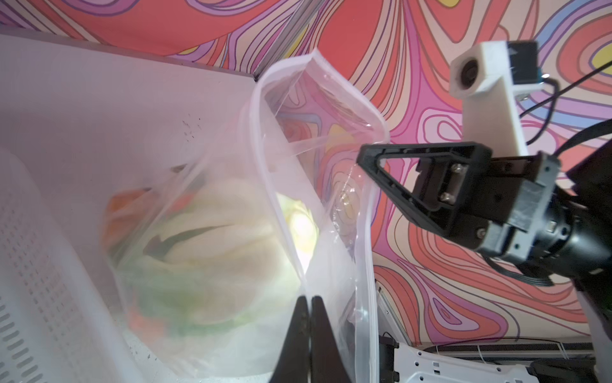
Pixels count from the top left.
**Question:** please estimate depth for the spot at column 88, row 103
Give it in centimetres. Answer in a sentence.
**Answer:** The z-distance from the camera to the spot at column 88, row 103 is 35.6 cm.

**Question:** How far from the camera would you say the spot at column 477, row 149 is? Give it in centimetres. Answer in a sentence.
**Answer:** The spot at column 477, row 149 lies at roughly 14.8 cm from the camera.

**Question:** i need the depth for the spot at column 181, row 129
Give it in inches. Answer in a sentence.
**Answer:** Seen from the camera, the spot at column 181, row 129 lies at a depth of 17.9 in.

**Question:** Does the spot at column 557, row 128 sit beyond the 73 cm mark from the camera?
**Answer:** No.

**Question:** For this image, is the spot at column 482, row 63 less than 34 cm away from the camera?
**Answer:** Yes.

